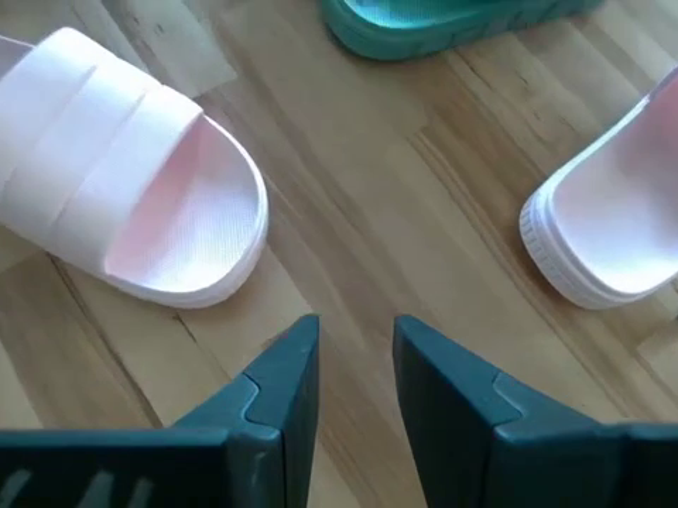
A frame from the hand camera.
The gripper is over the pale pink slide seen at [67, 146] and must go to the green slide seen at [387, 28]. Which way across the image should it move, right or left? Right
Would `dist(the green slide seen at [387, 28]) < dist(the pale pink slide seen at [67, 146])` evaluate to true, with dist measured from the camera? No
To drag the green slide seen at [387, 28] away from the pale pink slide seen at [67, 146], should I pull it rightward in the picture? Yes
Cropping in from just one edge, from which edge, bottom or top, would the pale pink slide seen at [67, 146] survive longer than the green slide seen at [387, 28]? Top
